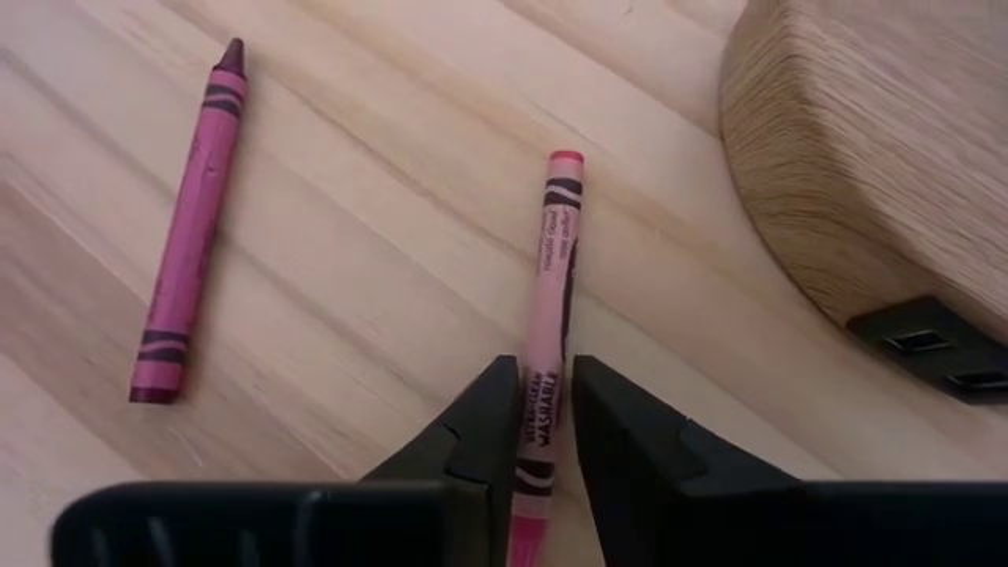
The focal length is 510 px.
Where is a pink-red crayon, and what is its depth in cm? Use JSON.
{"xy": [155, 385], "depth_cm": 10.2}
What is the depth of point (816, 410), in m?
0.100
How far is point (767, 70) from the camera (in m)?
0.096
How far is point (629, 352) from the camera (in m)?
0.104
